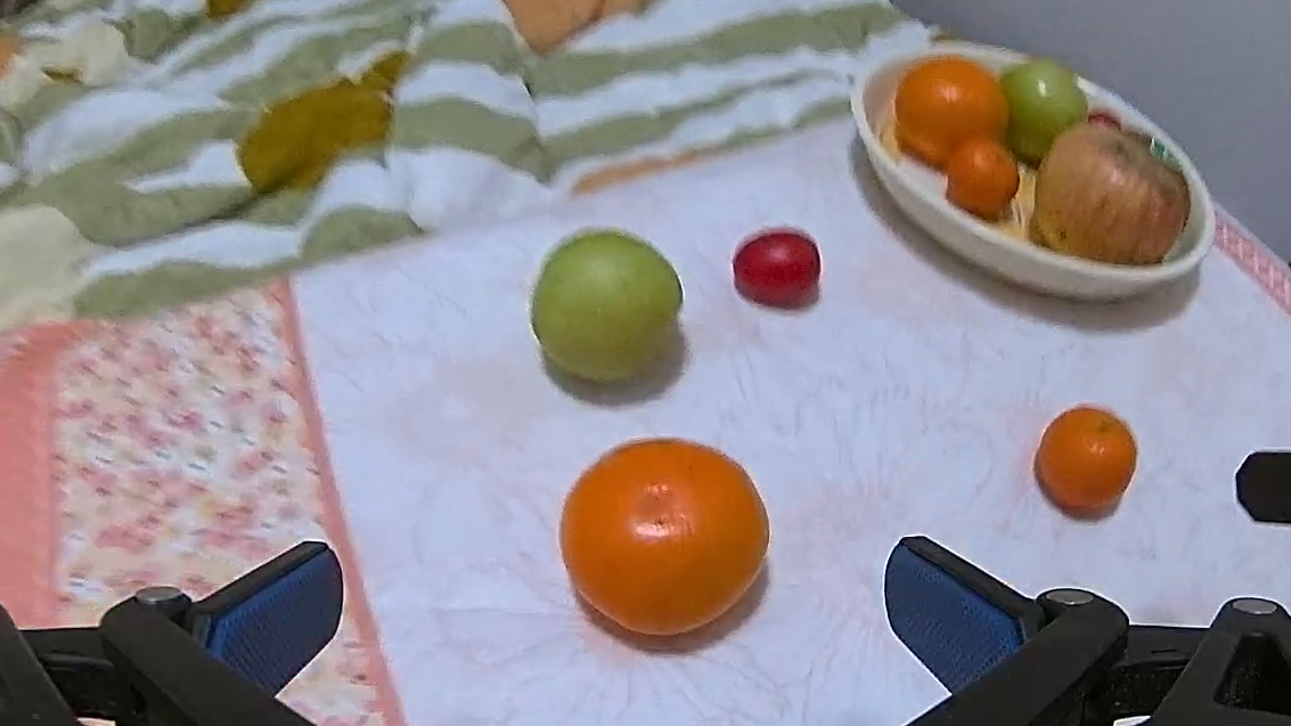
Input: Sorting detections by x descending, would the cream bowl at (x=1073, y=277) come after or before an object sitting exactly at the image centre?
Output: Before
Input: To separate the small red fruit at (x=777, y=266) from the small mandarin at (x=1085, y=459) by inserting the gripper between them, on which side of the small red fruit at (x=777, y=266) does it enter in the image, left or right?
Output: Right
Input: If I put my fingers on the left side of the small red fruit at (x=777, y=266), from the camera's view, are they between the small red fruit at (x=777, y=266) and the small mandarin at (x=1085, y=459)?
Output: No
